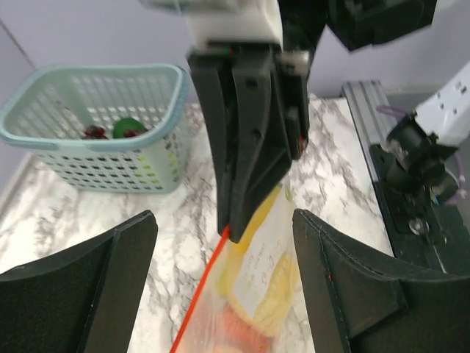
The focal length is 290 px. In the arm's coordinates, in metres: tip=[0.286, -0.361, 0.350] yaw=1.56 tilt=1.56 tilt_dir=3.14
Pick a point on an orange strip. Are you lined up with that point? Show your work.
Orange strip: pixel (224, 237)
Going straight down, the gripper lands at: (253, 339)
Error right in the image ≈ -0.008 m
Error up in the image ≈ 0.020 m
Image right, in the arm's axes = (cos(yaw), sin(yaw)) = (cos(1.56), sin(1.56)) = (0.011, 1.000)
Image up, in the arm's axes = (-sin(yaw), cos(yaw)) = (-1.000, 0.011)
Move = error right × image right + error up × image up = -0.008 × (0.011, 1.000) + 0.020 × (-1.000, 0.011) = (-0.020, -0.008) m
New position = tip + move = (0.286, -0.361) + (-0.020, -0.008) = (0.266, -0.369) m
Distance to move = √((-0.020)² + (-0.008)²) = 0.022 m
Lined up (within 0.02 m)? 0.022 ≥ 0.02, so no
